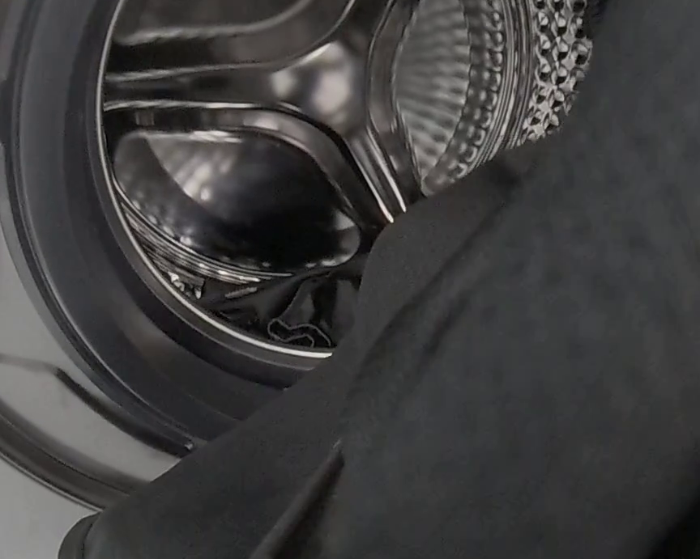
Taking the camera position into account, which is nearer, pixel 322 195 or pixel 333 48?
pixel 333 48

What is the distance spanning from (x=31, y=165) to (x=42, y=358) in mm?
77

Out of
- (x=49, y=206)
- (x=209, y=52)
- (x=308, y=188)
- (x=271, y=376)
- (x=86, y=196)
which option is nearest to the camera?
(x=49, y=206)

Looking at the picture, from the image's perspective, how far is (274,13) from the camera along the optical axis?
0.335m

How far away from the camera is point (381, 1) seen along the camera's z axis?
0.347 metres

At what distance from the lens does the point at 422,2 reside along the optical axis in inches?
14.38

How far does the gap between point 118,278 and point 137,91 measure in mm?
266

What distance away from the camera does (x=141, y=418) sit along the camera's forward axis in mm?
171

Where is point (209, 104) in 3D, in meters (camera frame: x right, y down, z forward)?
(-0.138, -0.163, 0.372)

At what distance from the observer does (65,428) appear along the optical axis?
16.6cm

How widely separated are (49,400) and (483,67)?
48.9 cm

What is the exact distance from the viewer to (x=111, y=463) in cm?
18.3

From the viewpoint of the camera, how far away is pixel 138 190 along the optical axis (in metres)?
0.400

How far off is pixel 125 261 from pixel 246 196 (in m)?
0.261

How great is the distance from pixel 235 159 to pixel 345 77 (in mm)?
140

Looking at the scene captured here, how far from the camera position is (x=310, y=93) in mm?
384

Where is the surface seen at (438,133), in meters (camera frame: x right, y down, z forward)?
(0.103, -0.170, 0.463)

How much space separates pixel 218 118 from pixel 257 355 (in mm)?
252

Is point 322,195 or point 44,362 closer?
point 44,362

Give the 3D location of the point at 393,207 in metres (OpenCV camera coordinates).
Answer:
(0.049, -0.083, 0.477)

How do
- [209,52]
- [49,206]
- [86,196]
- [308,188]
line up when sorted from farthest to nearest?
1. [308,188]
2. [209,52]
3. [86,196]
4. [49,206]

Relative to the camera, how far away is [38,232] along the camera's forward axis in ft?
0.392
